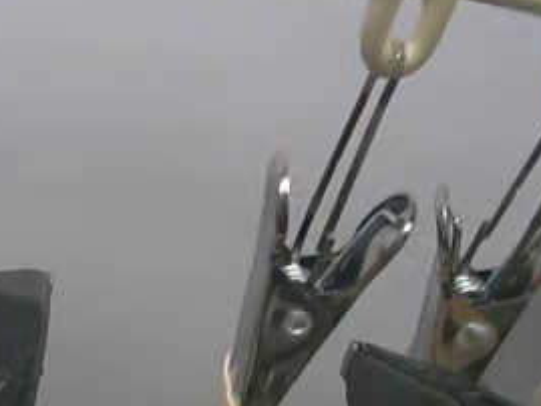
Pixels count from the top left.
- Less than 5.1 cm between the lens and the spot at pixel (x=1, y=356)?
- no
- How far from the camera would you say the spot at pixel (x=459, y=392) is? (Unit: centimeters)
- ~8.8 cm
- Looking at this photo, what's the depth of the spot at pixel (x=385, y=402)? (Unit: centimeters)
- ~10.1 cm
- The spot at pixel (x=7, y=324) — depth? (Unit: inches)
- ~3.0 in
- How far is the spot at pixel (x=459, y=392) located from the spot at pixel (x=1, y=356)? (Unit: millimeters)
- ~49 mm
